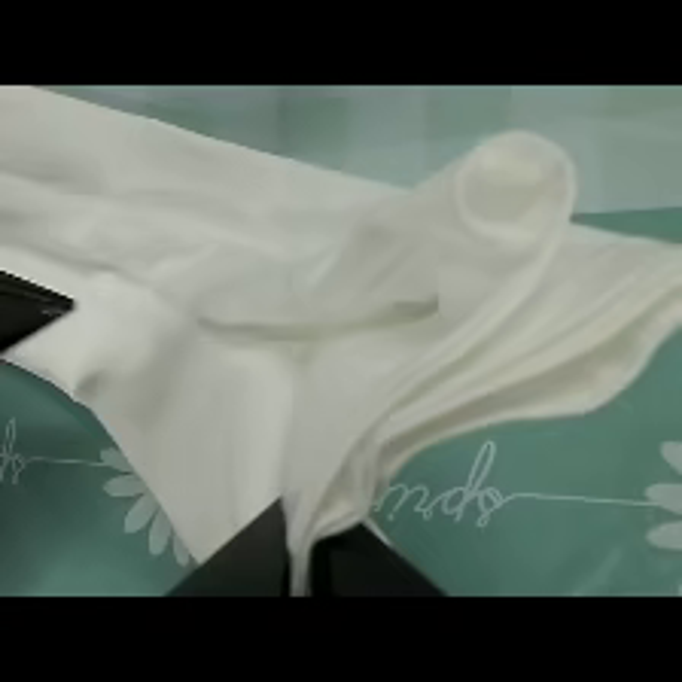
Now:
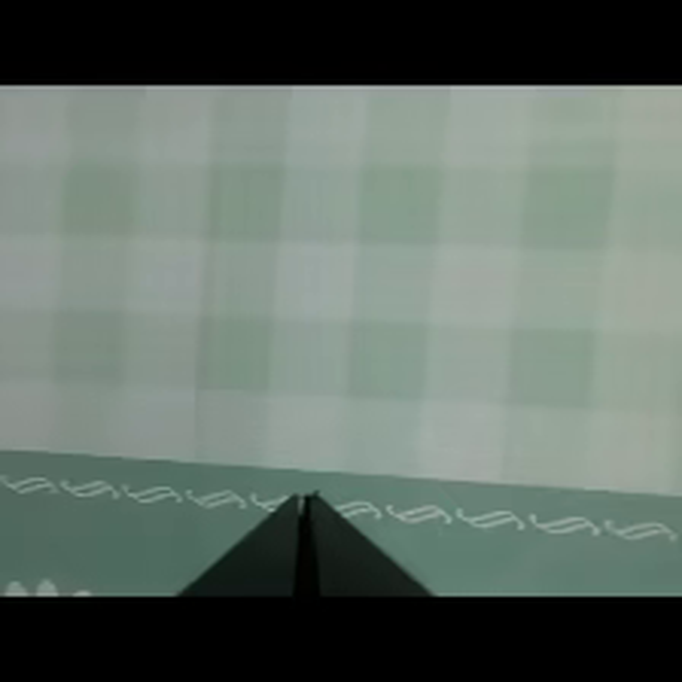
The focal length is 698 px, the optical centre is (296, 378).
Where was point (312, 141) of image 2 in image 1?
out of view
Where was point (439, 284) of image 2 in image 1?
out of view
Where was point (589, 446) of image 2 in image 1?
out of view
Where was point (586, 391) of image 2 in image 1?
out of view
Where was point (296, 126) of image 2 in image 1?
out of view
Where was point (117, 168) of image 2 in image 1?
out of view
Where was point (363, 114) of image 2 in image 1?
out of view
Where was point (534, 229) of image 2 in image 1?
out of view
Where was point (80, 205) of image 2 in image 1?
out of view
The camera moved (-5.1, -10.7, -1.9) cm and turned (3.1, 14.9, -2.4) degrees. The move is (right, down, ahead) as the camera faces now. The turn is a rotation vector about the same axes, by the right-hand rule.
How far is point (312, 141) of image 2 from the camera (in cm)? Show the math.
Same point in image 1: out of view, so can't triangulate
Depth ≈ 37.1 cm
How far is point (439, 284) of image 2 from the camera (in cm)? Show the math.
Same point in image 1: out of view, so can't triangulate
Depth ≈ 36.6 cm
